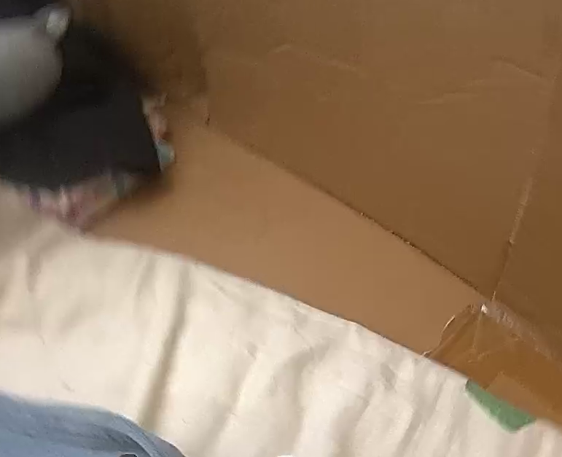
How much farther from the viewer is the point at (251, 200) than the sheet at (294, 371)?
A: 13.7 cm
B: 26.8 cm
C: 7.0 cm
A
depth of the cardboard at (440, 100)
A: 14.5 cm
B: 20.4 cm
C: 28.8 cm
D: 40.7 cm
C
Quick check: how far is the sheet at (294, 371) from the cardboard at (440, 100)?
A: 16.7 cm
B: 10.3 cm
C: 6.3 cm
A
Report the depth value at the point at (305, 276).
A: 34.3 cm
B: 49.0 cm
A
